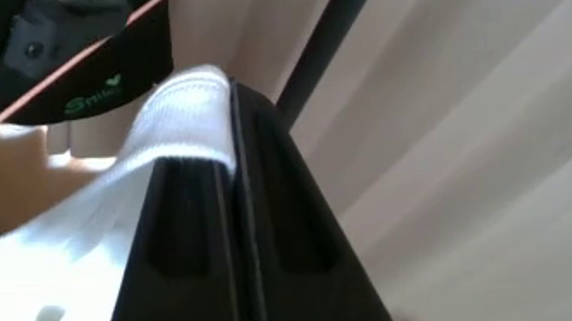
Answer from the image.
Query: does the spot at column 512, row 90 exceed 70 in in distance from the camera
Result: No.
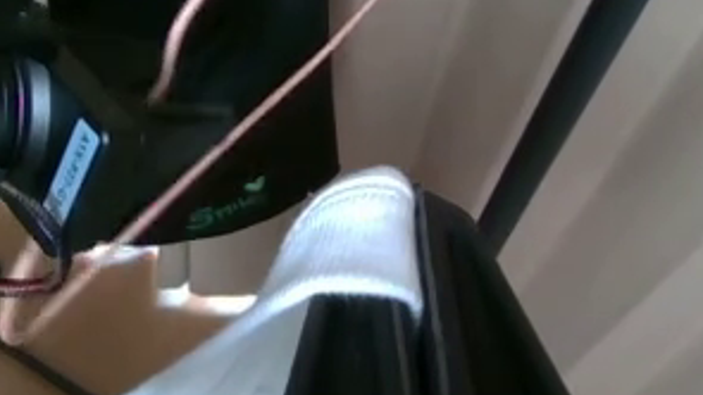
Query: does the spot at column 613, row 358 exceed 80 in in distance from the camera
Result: No.
